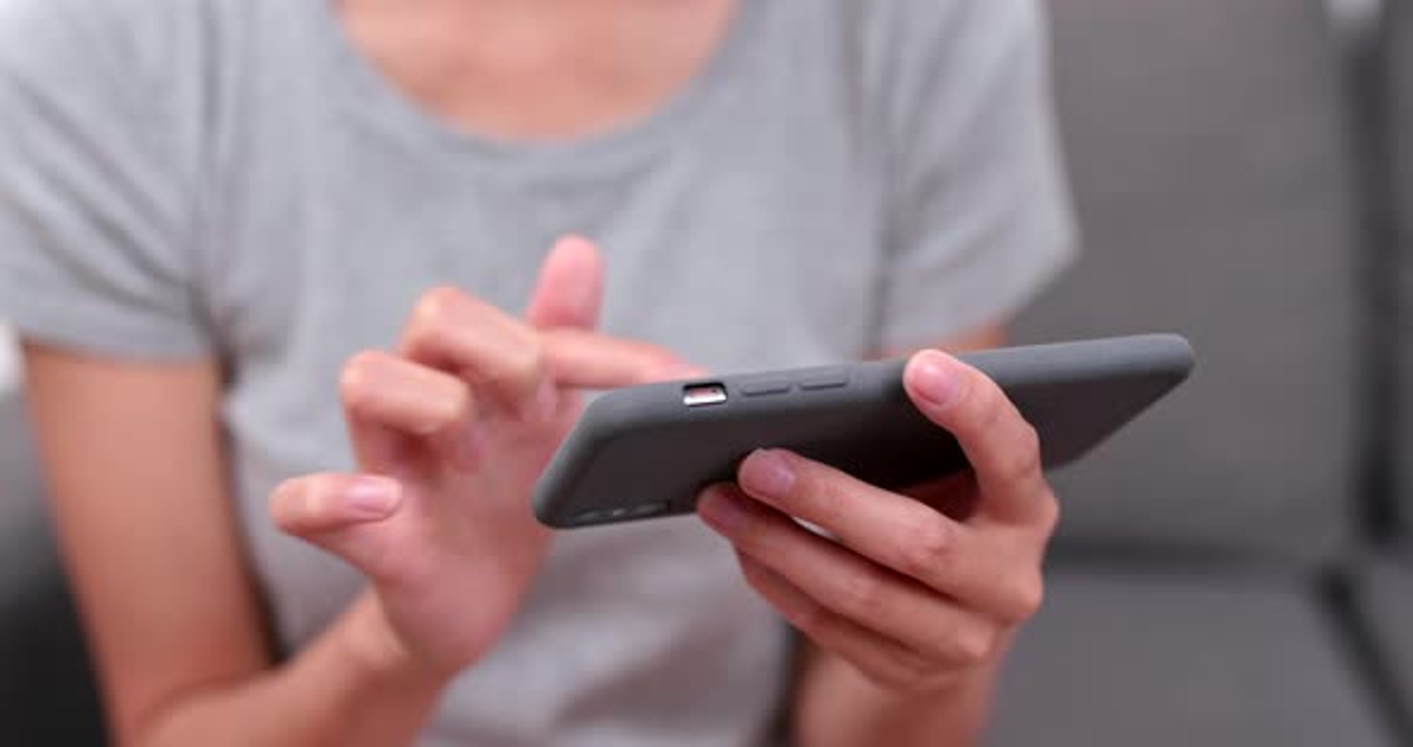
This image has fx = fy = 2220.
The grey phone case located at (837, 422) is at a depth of 18.4 inches.
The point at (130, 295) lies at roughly 24.6 inches from the camera.
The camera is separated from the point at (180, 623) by 25.5 inches.
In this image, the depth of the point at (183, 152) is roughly 24.4 inches.
